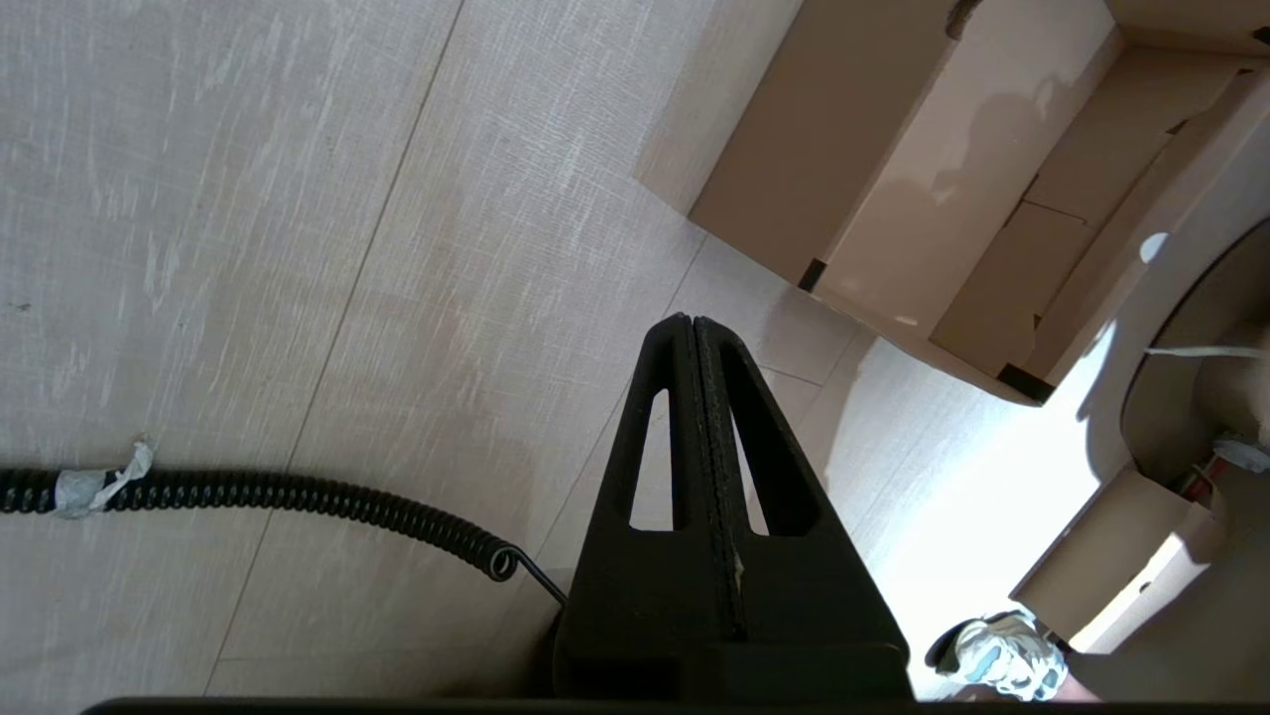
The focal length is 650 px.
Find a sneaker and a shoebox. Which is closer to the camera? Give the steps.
Sneaker: pixel (994, 651), depth ≈ 99.3 cm
Shoebox: pixel (980, 147), depth ≈ 51.8 cm
Comparison: 51.8 < 99.3
Answer: shoebox
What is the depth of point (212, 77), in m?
0.28
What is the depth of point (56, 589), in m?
0.36
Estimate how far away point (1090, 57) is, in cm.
52.2
